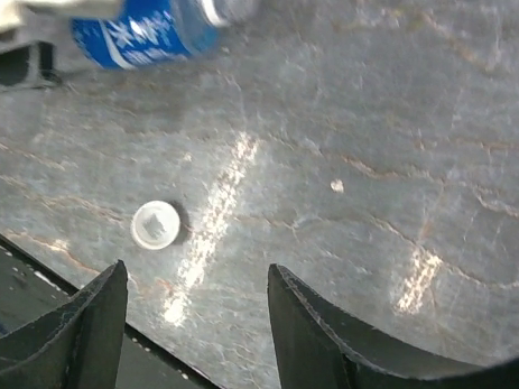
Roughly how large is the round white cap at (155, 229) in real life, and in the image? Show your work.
Real size ≈ 3.3 cm
Opposite edges: (155, 201), (155, 249)
Size in pixels = 249 − 201 = 48 px
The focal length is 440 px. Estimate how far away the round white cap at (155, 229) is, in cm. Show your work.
Depth = focal length × real size ÷ size in pixels = 440 × 3.3 ÷ 48 = 30.2 cm
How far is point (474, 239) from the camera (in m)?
0.233
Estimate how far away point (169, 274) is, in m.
0.299
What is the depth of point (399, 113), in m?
0.246
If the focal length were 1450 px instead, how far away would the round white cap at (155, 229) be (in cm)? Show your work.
Depth = focal length × real size ÷ size in pixels = 1450 × 3.3 ÷ 48 = 99.7 cm
